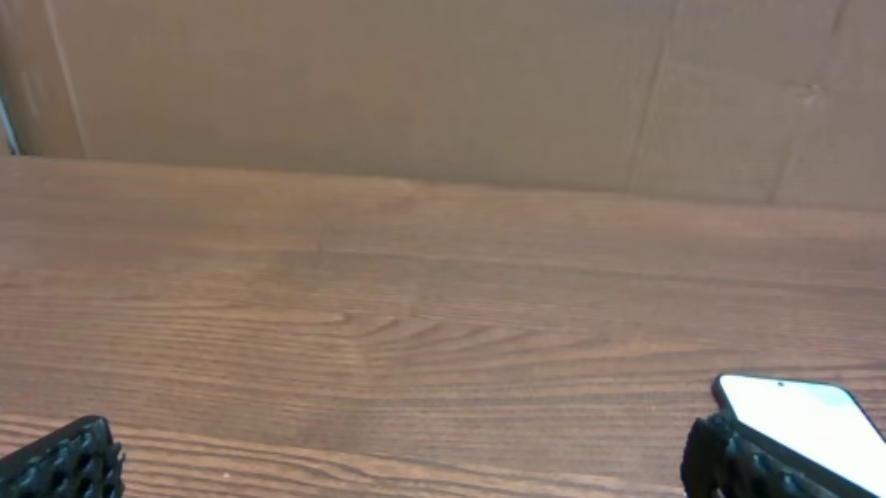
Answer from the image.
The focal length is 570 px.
- the phone at (818, 435) lateral offset from jaws (mm; count right as positive): 233
- tool tip to the phone at (818, 435) along axis (mm): 160
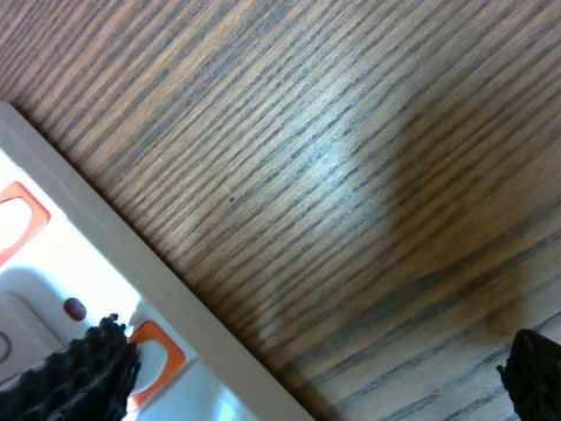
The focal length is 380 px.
- the soft pale sheen at (331, 139) lateral offset from jaws (mm; use signs: + is right): 1
- tool tip to the soft pale sheen at (331, 139) along axis (mm): 33
